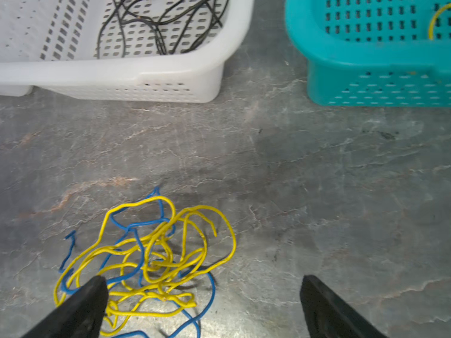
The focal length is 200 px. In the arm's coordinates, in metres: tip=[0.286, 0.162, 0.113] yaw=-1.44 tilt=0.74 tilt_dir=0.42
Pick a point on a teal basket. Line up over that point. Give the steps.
Teal basket: at (376, 63)
Going straight down, the gripper lands at: (228, 254)
Error right in the image: about 0.084 m
Error up in the image: about 0.093 m
Image right, in the arm's axes = (cos(yaw), sin(yaw)) = (cos(-1.44), sin(-1.44)) = (0.130, -0.991)
Image up, in the arm's axes = (-sin(yaw), cos(yaw)) = (0.991, 0.130)
Move = error right * image right + error up * image up = 0.084 * (0.130, -0.991) + 0.093 * (0.991, 0.130) = (0.103, -0.071) m
New position = tip + move = (0.286, 0.162) + (0.103, -0.071) = (0.389, 0.091) m
Length of the move = sqrt(0.103^2 + (-0.071)^2) = 0.125 m
Lined up to begin with (within 0.02 m)? 0.125 >= 0.02, so no
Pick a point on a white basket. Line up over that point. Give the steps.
White basket: at (18, 42)
Going straight down, the gripper lands at: (228, 254)
Error right in the image: about -0.205 m
Error up in the image: about 0.203 m
Image right, in the arm's axes = (cos(yaw), sin(yaw)) = (cos(-1.44), sin(-1.44)) = (0.130, -0.991)
Image up, in the arm's axes = (-sin(yaw), cos(yaw)) = (0.991, 0.130)
Move = error right * image right + error up * image up = -0.205 * (0.130, -0.991) + 0.203 * (0.991, 0.130) = (0.175, 0.230) m
New position = tip + move = (0.286, 0.162) + (0.175, 0.230) = (0.461, 0.392) m
Length of the move = sqrt(0.175^2 + 0.230^2) = 0.289 m
Lined up to begin with (within 0.02 m)? 0.289 >= 0.02, so no
